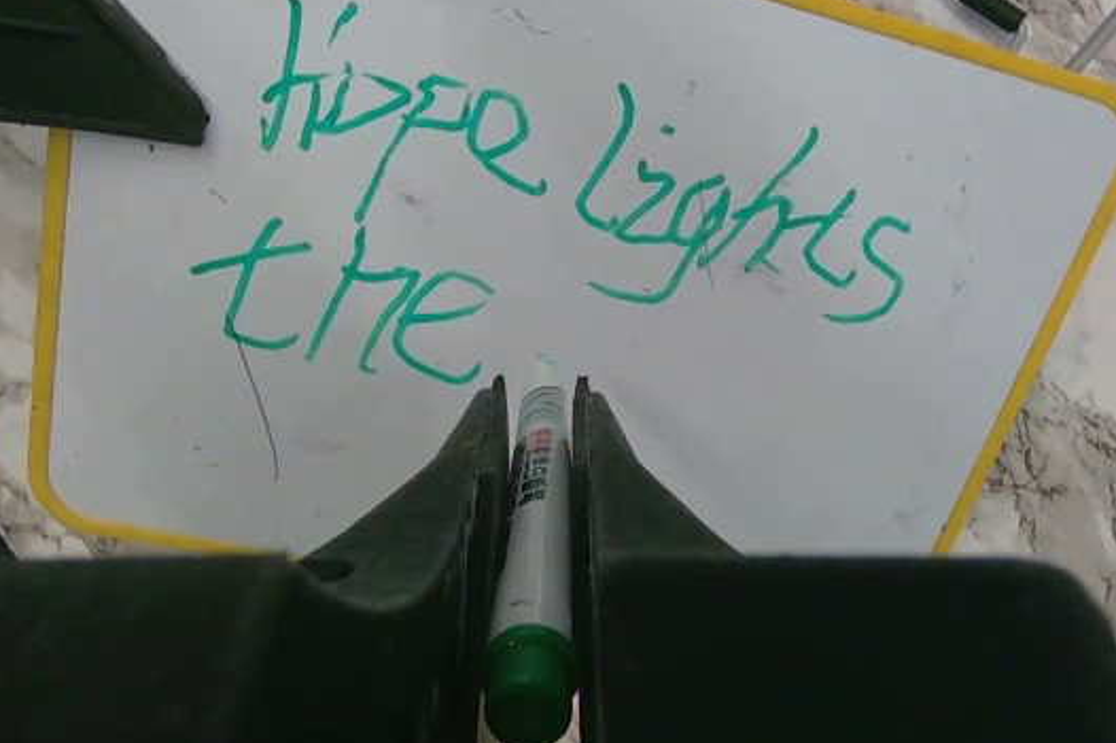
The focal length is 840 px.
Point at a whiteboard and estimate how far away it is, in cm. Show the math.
Position in the image: (803, 221)
Opposite edges: (53, 141), (1007, 423)
Span in the image = √((1007 - 53)² + (423 - 141)²) = 995 px
Real span ≈ 29.1 cm
Distance from the camera = focal length · real span / span in the image = 840 · 29.1 / 995 = 24.6 cm
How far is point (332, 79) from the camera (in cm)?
21.5
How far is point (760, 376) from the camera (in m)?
0.254
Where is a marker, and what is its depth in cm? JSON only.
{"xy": [529, 652], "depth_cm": 8.2}
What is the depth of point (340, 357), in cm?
24.2
